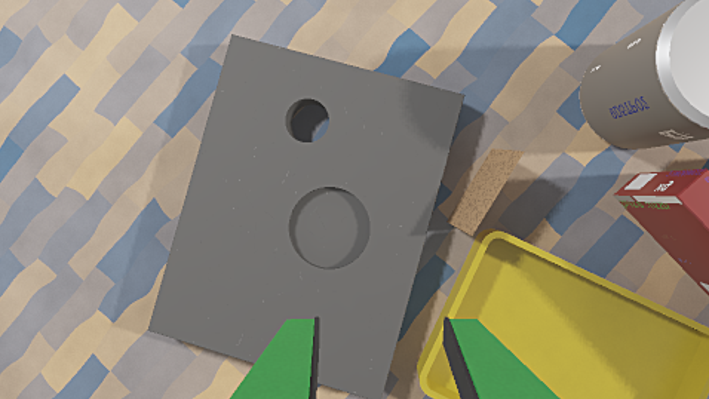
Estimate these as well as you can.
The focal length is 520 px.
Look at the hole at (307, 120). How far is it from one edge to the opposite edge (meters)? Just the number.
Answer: 0.030
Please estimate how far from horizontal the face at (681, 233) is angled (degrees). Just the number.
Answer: 90
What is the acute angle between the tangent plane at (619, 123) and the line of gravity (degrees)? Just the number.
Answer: 0
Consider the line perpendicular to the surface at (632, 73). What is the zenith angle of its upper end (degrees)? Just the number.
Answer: 90
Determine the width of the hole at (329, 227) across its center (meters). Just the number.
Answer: 0.055
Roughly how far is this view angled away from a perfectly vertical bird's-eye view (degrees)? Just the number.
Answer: 3
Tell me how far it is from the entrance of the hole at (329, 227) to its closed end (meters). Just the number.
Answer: 0.006
